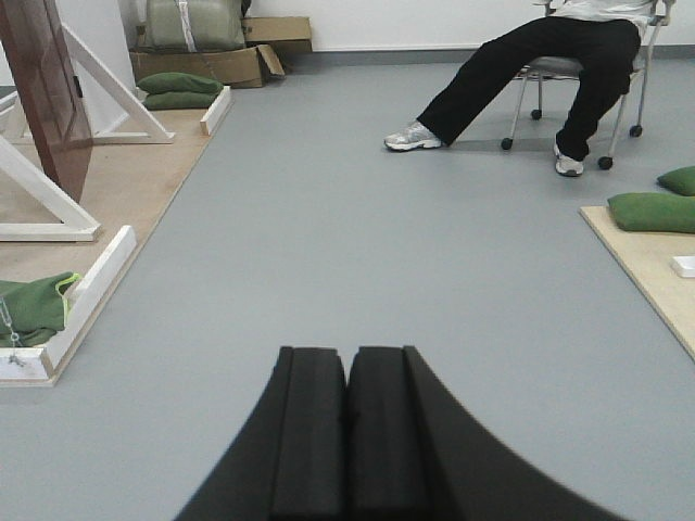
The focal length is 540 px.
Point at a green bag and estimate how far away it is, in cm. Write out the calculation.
Location: (35, 304)
Opposite edges: (40, 279), (40, 343)
Size in the image = 343 − 279 = 64 px
True size ≈ 16.3 cm
Distance = focal length × true size / size in the image = 540 × 16.3 / 64 = 137.5 cm
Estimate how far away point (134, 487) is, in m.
1.096
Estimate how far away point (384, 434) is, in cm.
10.9
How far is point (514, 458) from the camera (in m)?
0.098
